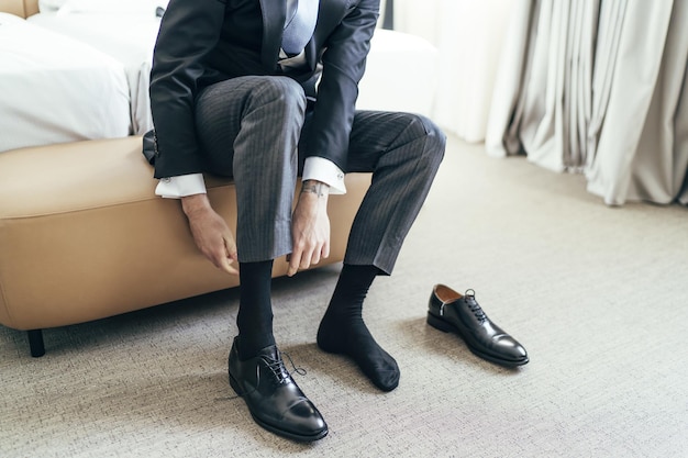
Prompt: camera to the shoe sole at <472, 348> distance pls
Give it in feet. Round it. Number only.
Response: 7

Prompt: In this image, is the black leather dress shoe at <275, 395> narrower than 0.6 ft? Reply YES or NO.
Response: YES

